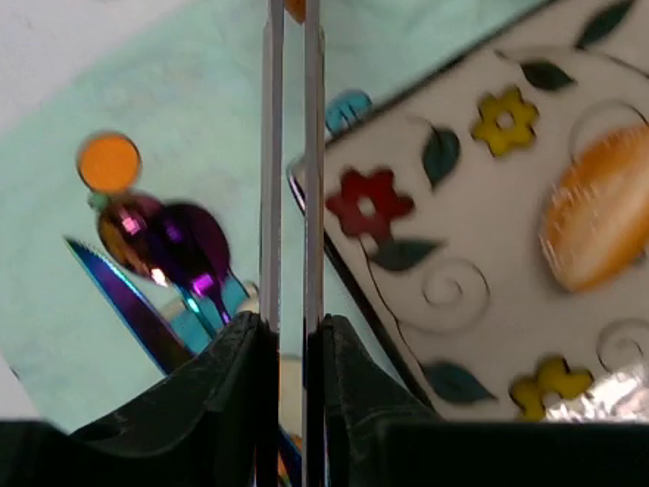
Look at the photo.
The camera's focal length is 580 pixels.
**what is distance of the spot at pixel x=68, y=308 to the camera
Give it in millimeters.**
314 millimeters

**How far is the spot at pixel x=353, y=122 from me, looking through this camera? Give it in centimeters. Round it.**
29 centimeters

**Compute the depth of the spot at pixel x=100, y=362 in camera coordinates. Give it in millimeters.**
314 millimeters

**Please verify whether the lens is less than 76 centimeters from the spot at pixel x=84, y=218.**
Yes

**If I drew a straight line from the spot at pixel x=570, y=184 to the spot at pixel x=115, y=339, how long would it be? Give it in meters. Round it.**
0.24 meters

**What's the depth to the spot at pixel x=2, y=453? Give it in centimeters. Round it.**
3 centimeters

